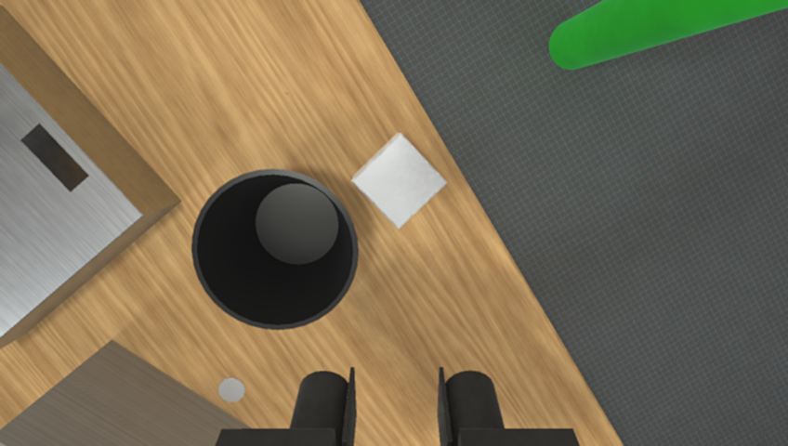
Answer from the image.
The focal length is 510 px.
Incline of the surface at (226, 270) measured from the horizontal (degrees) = 80
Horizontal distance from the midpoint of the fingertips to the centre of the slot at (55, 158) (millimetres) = 193
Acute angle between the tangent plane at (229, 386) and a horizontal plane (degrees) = 0
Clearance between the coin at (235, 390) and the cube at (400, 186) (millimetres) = 170
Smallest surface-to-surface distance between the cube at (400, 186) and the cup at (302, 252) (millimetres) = 14
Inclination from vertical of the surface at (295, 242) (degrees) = 90
